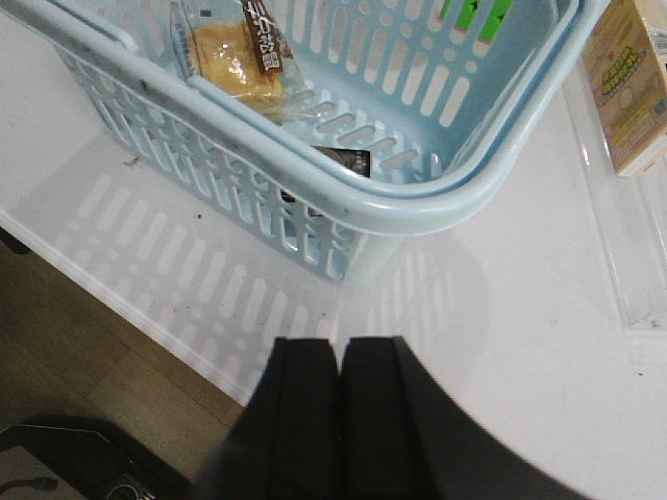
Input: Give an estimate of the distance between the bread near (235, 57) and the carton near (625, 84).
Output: It's about 33.6 cm.
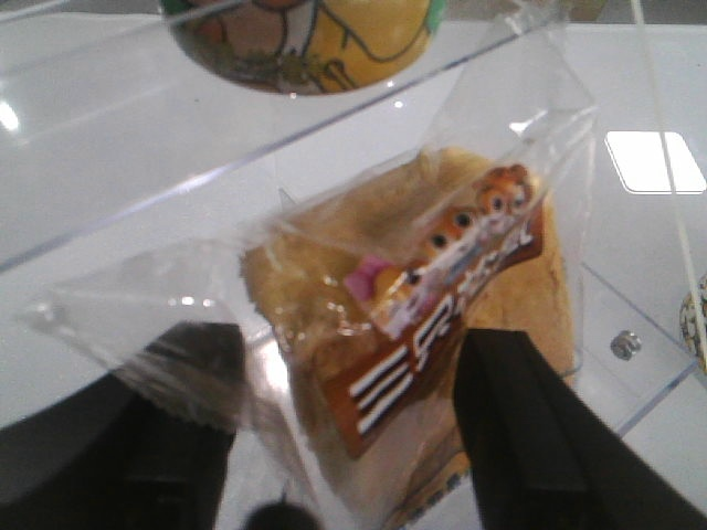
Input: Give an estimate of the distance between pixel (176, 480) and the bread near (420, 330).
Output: It's about 4.8 cm.
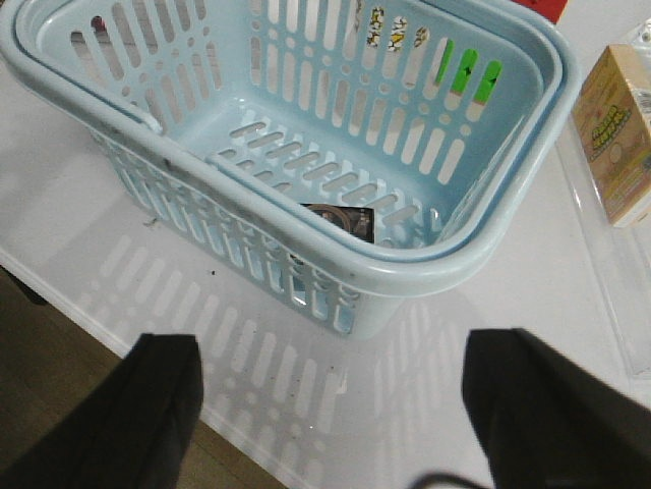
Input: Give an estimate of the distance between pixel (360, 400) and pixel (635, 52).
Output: It's about 40.9 cm.
